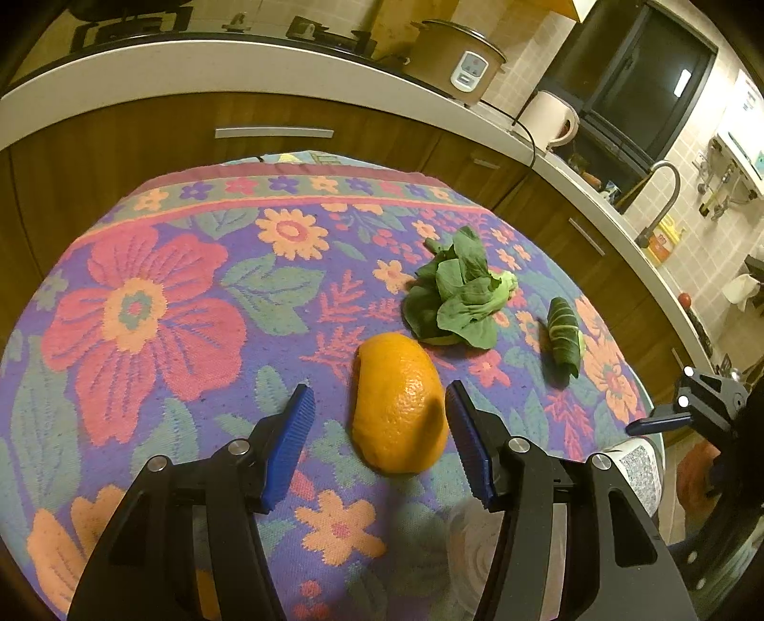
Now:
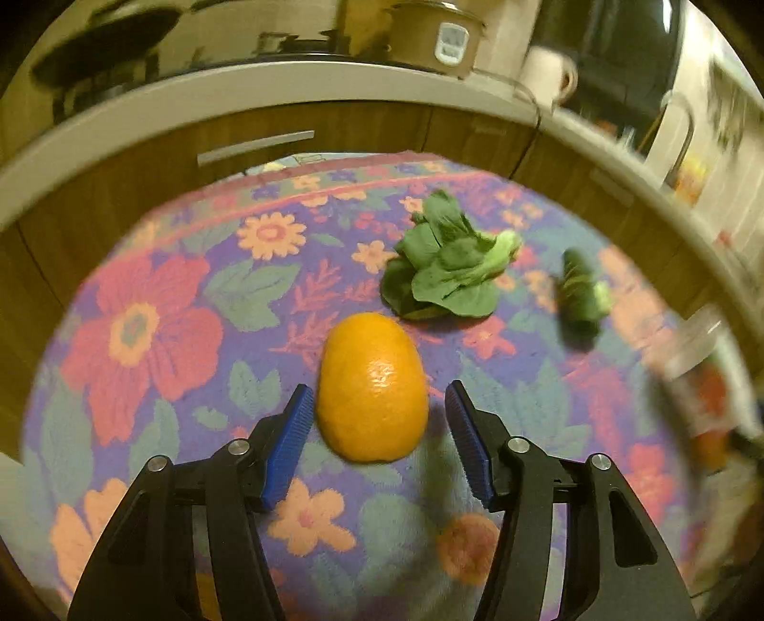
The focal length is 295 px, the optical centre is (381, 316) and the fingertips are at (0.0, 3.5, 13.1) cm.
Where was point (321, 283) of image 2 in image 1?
[346, 295]
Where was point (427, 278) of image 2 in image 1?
[449, 309]
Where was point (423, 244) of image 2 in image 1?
[453, 278]
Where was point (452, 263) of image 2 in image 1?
[470, 299]
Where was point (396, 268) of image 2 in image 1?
[418, 293]
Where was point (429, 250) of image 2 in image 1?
[456, 284]
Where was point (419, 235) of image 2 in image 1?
[451, 269]
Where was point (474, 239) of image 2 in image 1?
[489, 279]
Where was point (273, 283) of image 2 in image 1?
[299, 286]
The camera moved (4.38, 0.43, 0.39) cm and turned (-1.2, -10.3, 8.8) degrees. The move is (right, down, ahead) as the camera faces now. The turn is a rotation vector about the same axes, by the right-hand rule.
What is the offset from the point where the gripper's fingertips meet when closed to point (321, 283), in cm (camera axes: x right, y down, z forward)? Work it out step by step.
In image 1: (346, 295)
Lens distortion: small
Without the rotation = (346, 295) rotated by (1.2, 10.3, -8.8) degrees = (396, 290)
Parallax in x = 396 - 321 = 75 px
Pixels from centre = 396 - 381 = 15 px
Depth = (focal length × move right - pixels from centre × move ahead) / parallax = (295 × 4.38 - 15 × 0.39) / 75 = (1292.1 - 5.85) / 75 = 1286.25 / 75 = 17.1 cm
Right of the camera = (x - centre x) × depth / focal length = (321 - 381) × 17.1 / 295 = -3.5 cm
Down from the camera = (y - centre y) × depth / focal length = (283 - 316) × 17.1 / 295 = -1.9 cm
Offset = (right, down, depth) - fingertips = (-3.5, -1.9, 17.1) - (0.0, 3.5, 13.1) = (-3.5, -5.4, 4.0) cm
If I closed now, would that point be between the fingertips? no
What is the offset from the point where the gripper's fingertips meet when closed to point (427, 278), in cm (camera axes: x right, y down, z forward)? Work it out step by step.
In image 1: (449, 309)
Lens distortion: small
Without the rotation = (449, 309) rotated by (1.2, 10.3, -8.8) degrees = (505, 287)
Parallax in x = 505 - 427 = 78 px
Pixels from centre = 505 - 381 = 124 px
Depth = (focal length × move right - pixels from centre × move ahead) / parallax = (295 × 4.38 - 124 × 0.39) / 78 = (1292.1 - 48.36) / 78 = 1243.74 / 78 = 15.9 cm
Right of the camera = (x - centre x) × depth / focal length = (427 - 381) × 15.9 / 295 = 2.5 cm
Down from the camera = (y - centre y) × depth / focal length = (278 - 316) × 15.9 / 295 = -2.0 cm
Offset = (right, down, depth) - fingertips = (2.5, -2.0, 15.9) - (0.0, 3.5, 13.1) = (2.5, -5.5, 2.8) cm
If I closed now, would that point be between the fingertips? no
